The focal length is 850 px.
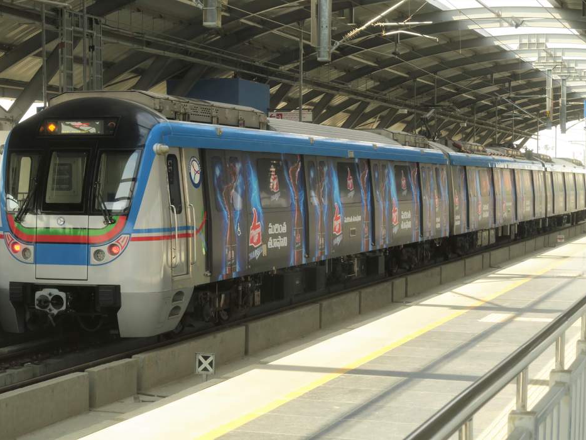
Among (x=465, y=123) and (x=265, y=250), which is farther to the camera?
(x=465, y=123)

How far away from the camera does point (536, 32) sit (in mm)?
41052

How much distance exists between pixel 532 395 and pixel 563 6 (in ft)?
105

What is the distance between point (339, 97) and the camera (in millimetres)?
49015

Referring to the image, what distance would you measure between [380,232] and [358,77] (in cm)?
2761

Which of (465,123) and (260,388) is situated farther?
(465,123)

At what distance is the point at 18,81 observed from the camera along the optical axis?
29.3 metres

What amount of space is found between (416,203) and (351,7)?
13.1m

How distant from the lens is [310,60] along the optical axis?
3850 centimetres

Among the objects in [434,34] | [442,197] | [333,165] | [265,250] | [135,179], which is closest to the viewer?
[135,179]

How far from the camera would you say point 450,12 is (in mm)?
35334

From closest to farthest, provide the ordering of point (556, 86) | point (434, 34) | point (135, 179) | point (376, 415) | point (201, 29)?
point (376, 415) → point (135, 179) → point (201, 29) → point (434, 34) → point (556, 86)

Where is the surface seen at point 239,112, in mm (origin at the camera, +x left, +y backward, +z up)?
(855, -13584, 1724)

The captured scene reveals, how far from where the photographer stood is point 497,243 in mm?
32857

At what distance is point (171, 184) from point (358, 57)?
3212 centimetres

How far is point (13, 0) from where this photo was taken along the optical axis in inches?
843

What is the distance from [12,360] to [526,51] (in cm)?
3936

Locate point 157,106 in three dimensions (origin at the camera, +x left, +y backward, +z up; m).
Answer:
(1.84, -11.60, 1.55)

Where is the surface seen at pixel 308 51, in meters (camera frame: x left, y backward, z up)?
(-0.67, -37.93, 7.54)

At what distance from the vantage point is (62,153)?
11442 mm

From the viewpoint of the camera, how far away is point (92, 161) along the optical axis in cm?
1116

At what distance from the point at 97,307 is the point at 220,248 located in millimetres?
2051
